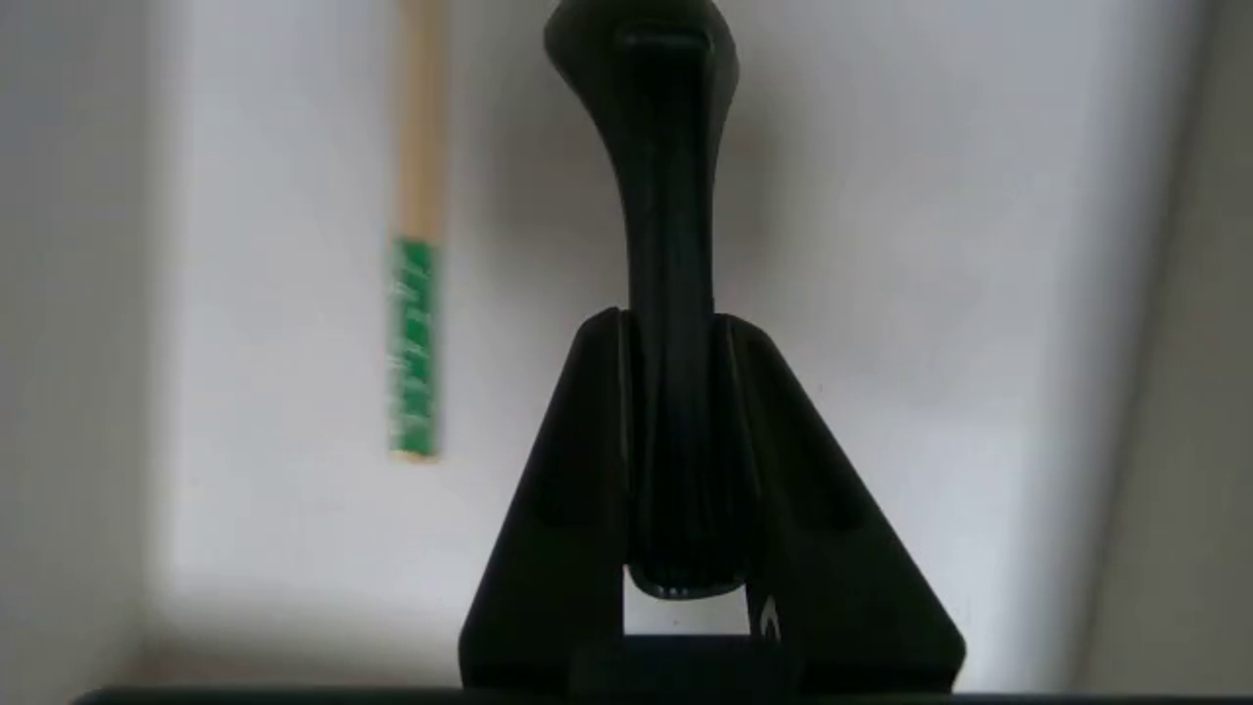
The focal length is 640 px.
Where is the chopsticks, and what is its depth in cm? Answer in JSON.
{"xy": [416, 294], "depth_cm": 21.1}
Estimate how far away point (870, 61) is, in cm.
18.9
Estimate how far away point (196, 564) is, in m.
0.226
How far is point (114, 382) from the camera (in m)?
0.208
